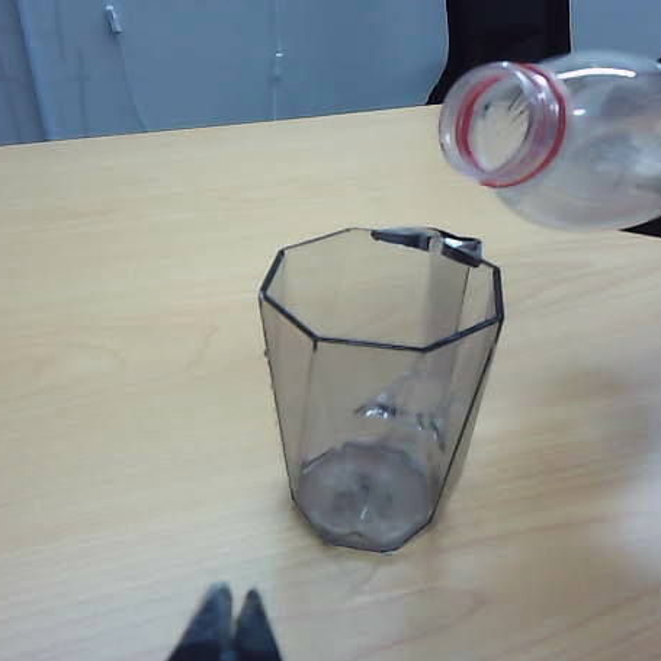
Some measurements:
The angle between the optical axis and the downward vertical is 56 degrees.
